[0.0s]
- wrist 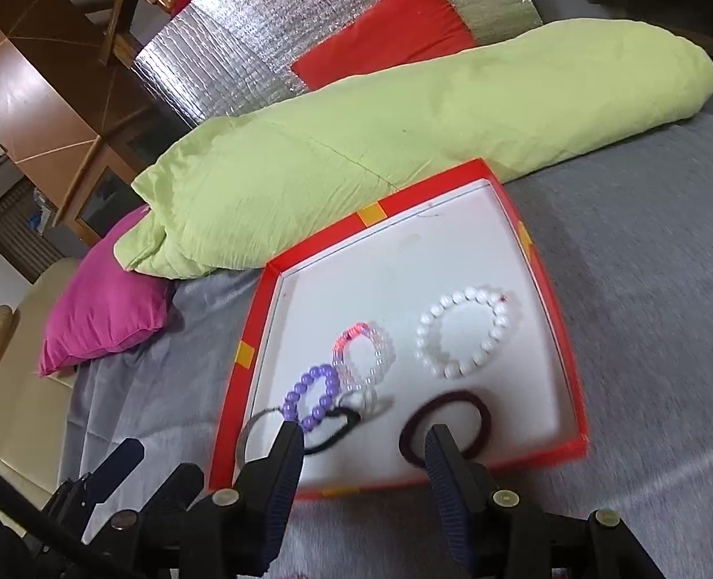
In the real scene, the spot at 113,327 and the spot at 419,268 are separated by 22.3 in, point to point.
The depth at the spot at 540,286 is 7.7 in.
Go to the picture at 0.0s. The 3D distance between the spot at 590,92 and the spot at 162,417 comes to 24.3 in.
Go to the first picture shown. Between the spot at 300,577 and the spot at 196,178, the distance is 18.2 in.
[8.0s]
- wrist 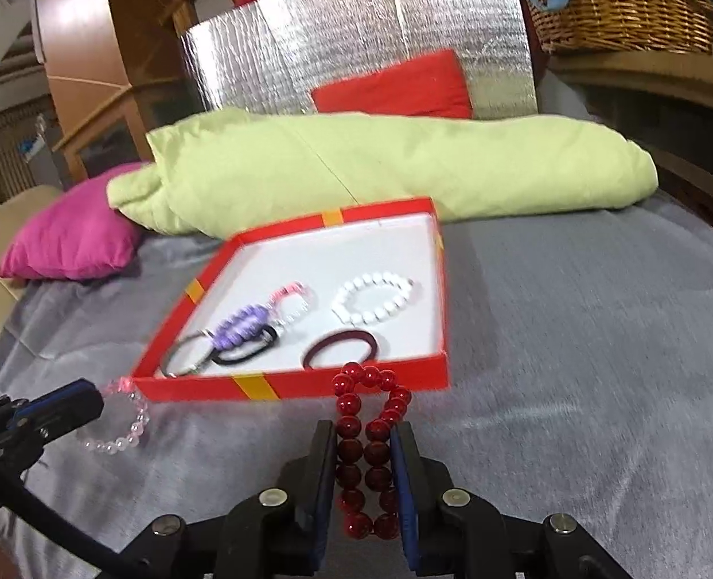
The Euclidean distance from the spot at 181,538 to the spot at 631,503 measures 7.6 in.
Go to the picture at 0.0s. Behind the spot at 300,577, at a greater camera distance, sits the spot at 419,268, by 4.8 in.
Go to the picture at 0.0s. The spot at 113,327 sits 21.2 in from the camera.
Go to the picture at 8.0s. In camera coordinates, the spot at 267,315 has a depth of 12.3 in.
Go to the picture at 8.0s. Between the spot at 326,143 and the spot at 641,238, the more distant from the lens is the spot at 326,143.
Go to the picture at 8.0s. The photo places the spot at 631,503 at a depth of 4.3 in.
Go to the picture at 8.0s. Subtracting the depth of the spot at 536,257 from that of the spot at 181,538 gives -10.2 in.
